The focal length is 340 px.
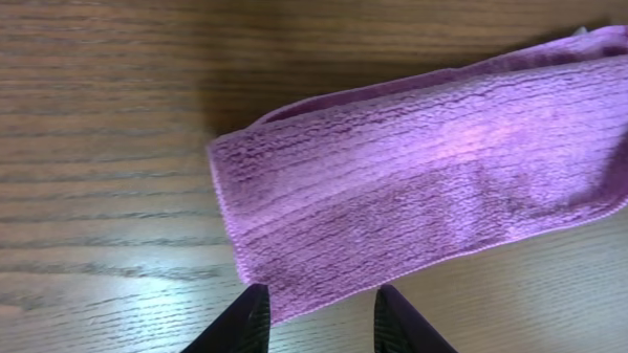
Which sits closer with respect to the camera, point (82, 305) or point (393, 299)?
point (393, 299)

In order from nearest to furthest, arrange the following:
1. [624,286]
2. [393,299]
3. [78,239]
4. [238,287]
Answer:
[393,299]
[78,239]
[238,287]
[624,286]

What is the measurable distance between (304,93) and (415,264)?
4.84 inches

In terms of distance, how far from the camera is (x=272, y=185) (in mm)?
174

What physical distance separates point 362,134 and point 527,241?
166mm

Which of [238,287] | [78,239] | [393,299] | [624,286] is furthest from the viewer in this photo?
[624,286]

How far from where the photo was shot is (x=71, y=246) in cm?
17.0

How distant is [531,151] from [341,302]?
15.3 cm

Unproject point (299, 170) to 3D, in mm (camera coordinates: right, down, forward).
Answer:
(-7, -3, 175)

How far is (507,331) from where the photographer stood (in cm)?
25.5

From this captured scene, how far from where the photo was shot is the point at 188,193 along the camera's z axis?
180mm

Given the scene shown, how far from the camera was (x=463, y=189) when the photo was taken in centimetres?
20.5

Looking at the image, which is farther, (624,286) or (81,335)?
(624,286)

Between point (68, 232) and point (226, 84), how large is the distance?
108mm

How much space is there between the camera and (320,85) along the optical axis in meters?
0.190

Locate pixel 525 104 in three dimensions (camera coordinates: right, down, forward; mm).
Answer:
(125, -43, 198)

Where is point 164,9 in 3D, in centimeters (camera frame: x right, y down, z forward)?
(-7.2, -8.0, 16.5)

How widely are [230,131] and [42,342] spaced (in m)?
0.143

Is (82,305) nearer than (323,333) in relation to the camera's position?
Yes

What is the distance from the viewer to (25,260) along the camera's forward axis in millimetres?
165

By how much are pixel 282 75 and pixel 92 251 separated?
133mm

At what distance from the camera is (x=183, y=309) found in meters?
0.189

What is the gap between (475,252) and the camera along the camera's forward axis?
0.236 metres
